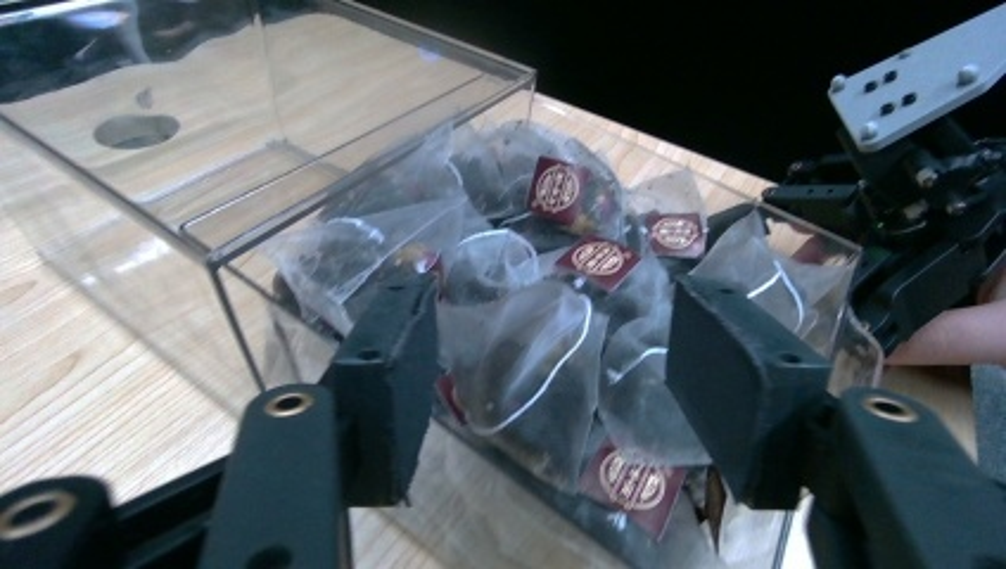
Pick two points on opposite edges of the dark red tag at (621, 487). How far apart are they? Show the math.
Physical size ≈ 2.0 cm
Opposite edges: (585, 474), (672, 505)
Apparent size = √((672 - 585)² + (505 - 474)²) = 92 px
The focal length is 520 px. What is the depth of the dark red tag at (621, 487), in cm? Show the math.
Depth = focal length × physical size / apparent size = 520 × 2.0 / 92 = 11.3 cm
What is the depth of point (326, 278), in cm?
13.2
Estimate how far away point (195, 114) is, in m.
0.29
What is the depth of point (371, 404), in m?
0.07
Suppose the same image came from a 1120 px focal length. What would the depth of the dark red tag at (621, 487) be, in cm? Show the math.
Depth = focal length × physical size / apparent size = 1120 × 2.0 / 92 = 24.3 cm
